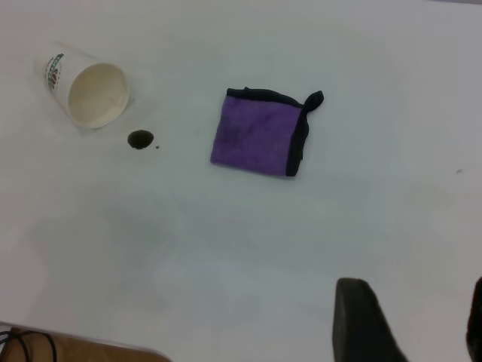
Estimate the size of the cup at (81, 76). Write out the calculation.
True span ≈ 12.1 cm
Opposite edges: (56, 43), (114, 119)
Apparent span = √((114 − 56)² + (119 − 43)²) = 96 px
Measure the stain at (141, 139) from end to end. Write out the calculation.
True span ≈ 3.4 cm
Opposite edges: (127, 139), (153, 139)
Apparent span = 153 − 127 = 26 px
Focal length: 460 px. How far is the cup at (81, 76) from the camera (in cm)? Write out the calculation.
Distance from the camera = focal length × true span / apparent span = 460 × 12.1 / 96 = 58.0 cm
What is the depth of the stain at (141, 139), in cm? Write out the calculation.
Distance from the camera = focal length × true span / apparent span = 460 × 3.4 / 26 = 60.2 cm
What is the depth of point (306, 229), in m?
0.518
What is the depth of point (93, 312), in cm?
48.1
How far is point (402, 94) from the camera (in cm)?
61.6
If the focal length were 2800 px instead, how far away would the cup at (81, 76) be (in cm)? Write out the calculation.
Distance from the camera = focal length × true span / apparent span = 2800 × 12.1 / 96 = 352.9 cm
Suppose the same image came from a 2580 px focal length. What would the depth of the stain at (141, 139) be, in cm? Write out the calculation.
Distance from the camera = focal length × true span / apparent span = 2580 × 3.4 / 26 = 337.4 cm
